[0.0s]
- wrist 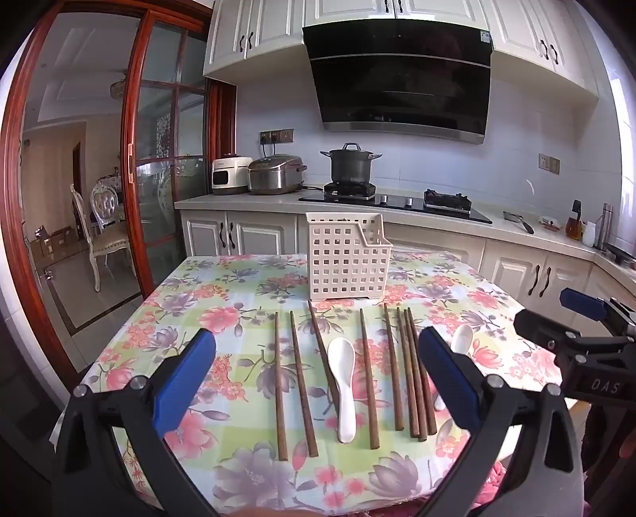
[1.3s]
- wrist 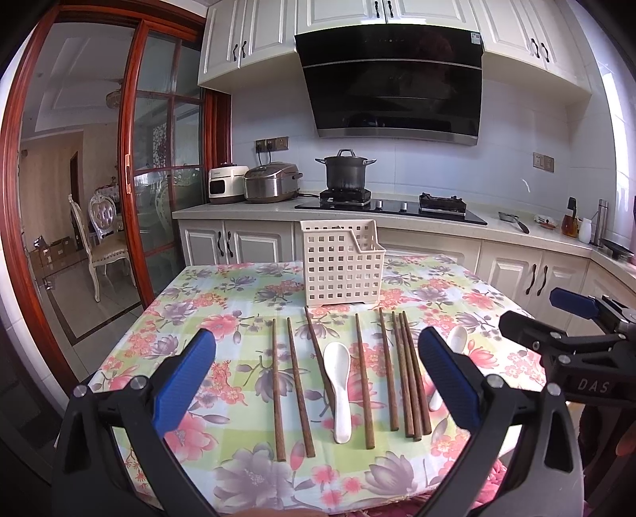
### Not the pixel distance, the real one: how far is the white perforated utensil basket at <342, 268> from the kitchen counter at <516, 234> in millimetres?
~711 millimetres

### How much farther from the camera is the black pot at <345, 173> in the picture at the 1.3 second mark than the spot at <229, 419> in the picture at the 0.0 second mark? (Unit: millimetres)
851 millimetres

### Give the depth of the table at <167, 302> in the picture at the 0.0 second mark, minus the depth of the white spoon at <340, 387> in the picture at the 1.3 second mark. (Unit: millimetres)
163 millimetres

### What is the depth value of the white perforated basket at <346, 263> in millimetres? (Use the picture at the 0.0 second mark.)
~422 millimetres

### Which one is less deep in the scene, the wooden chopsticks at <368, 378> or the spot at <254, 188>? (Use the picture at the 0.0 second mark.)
The wooden chopsticks at <368, 378>

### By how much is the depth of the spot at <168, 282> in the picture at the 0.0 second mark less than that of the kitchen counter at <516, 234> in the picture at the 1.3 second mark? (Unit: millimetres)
156 millimetres

